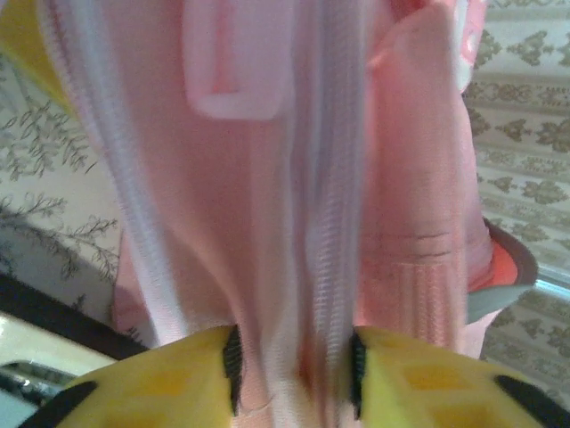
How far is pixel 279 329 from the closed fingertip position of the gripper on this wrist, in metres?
0.007

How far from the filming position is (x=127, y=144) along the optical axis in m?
0.101

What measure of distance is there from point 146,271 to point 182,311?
17 millimetres

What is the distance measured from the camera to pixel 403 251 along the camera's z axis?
0.112 metres

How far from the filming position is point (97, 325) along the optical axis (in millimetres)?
174

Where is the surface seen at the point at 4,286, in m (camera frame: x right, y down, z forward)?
(-0.107, 0.027, 0.130)

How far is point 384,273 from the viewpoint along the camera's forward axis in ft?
0.376

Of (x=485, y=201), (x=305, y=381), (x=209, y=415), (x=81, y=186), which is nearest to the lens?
(x=209, y=415)

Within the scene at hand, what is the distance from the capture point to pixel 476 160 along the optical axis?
644 mm

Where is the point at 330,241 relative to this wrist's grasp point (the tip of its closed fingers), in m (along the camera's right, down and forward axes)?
(0.010, -0.027, 0.001)

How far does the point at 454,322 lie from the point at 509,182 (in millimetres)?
657

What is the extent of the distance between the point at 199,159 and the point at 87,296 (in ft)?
0.373

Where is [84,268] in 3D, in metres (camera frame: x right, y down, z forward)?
(-0.099, 0.026, 0.167)

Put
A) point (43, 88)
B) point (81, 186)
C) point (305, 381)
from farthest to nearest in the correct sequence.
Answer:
point (81, 186) > point (43, 88) > point (305, 381)

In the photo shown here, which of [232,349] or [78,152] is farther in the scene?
[78,152]

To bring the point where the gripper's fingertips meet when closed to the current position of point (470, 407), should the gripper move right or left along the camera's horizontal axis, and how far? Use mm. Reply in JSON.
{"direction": "right", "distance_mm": 29}

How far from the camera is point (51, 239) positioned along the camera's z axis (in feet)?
0.497

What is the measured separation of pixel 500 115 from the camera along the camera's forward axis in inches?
21.33

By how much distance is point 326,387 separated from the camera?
0.092 m

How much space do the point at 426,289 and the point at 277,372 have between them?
5.1 cm

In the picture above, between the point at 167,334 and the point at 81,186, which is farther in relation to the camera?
the point at 81,186

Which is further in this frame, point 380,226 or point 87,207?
point 87,207

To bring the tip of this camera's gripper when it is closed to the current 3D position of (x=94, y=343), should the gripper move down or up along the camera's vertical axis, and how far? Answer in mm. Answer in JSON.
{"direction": "down", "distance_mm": 21}

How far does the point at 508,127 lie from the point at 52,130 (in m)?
0.618

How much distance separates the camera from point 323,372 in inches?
3.64

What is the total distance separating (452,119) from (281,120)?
5.5cm

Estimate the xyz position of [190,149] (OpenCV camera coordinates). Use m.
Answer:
(-0.031, -0.020, 0.108)
